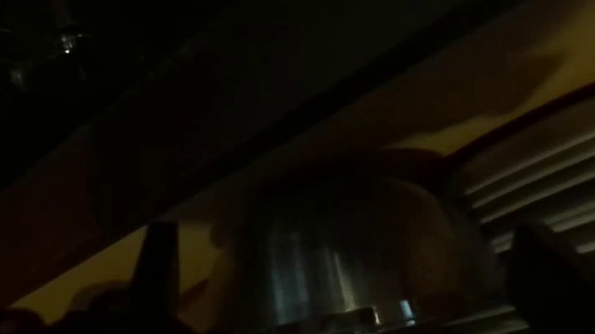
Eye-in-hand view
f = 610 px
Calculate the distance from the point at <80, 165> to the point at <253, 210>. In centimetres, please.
My estimate is 7.6 cm.
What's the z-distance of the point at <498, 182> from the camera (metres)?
Approximately 0.263 m.
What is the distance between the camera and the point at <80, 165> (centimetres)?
Looks like 21.0 cm.
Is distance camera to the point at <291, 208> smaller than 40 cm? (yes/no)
Yes
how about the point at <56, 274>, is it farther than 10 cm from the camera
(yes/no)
Yes
